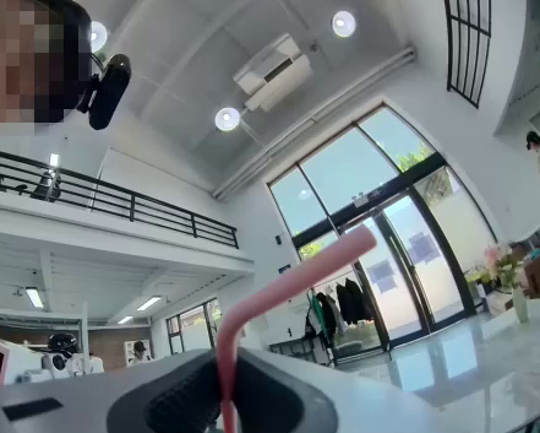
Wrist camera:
how far away is the spot at column 321, row 313 from the camera in this shot
Give it in meters. Number only.

2.77

What's the depth of the spot at column 361, row 296 in this frame? Give it in meters. Number only.

2.66

So how far away from us is the spot at column 271, row 112 in this picture? Give it in meters. Number only.

4.63

Checking: how far is the spot at column 123, row 152 from my camera right now? Give it in meters. Number only.

3.21

What's the depth to the spot at column 103, row 225? Give it in meters. Number only.

1.80

From the camera, how far is the spot at column 164, row 243? Give it in meters. Number only.

2.55

Give me the range from the camera to the spot at column 150, row 140. Give it in meters. Number only.

3.77

